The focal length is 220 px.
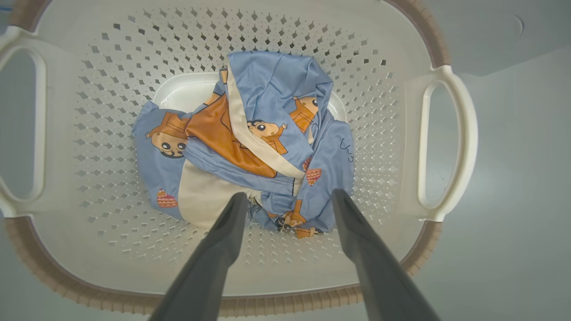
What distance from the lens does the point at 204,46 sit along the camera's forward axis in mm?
207

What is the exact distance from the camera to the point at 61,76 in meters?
0.143

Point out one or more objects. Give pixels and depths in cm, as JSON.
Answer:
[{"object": "clothes", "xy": [267, 134], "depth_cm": 23.3}, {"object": "basket", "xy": [384, 134], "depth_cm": 20.9}]

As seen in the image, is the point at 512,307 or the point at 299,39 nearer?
the point at 299,39

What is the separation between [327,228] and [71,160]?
232 millimetres

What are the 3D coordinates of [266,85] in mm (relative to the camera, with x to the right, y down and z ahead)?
(-18, -93, 233)

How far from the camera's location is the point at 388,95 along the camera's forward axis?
197 mm

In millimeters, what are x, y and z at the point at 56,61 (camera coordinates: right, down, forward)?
(-151, -74, 138)

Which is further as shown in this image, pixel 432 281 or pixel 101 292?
pixel 432 281

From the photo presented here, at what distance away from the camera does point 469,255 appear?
328 millimetres

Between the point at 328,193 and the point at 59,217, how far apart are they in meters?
0.231

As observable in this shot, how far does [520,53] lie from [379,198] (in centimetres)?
22.1

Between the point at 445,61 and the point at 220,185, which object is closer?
the point at 445,61

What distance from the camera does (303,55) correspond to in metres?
0.222

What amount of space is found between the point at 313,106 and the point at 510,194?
1.187ft

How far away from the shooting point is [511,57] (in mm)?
226

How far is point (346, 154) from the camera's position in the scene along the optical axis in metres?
0.257

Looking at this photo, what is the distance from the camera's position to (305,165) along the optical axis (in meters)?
0.245
